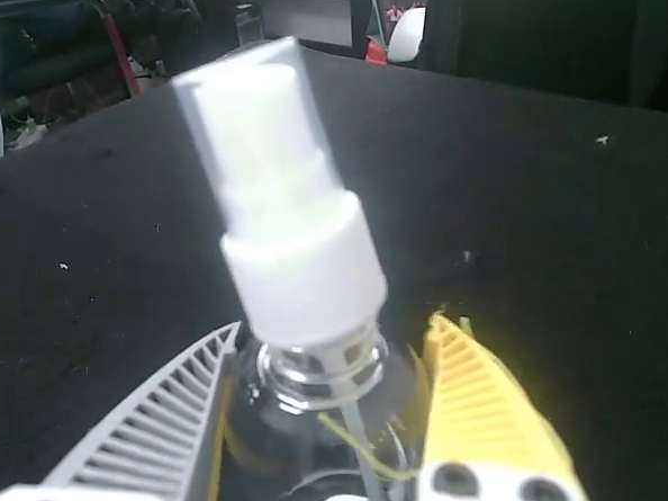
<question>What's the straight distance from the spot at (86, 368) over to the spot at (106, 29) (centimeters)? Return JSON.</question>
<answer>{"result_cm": 165.2}</answer>
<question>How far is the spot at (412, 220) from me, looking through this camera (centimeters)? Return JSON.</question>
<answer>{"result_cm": 27.9}</answer>
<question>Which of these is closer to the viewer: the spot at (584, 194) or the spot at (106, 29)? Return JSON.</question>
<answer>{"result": "spot at (584, 194)"}</answer>
